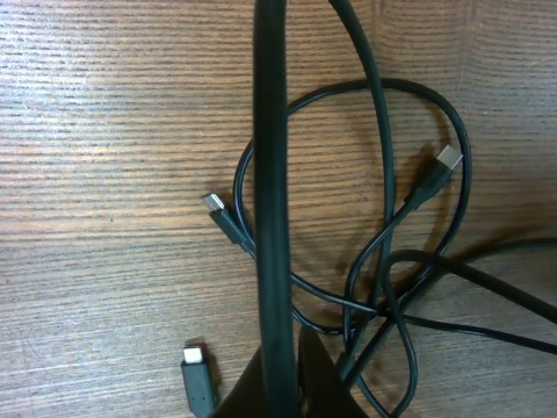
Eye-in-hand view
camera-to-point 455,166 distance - 153 millimeters
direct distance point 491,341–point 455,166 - 95 millimeters
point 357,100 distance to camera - 143 millimeters
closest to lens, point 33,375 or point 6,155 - Point 6,155
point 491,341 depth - 182 millimeters
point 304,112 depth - 143 millimeters
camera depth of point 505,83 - 146 millimeters
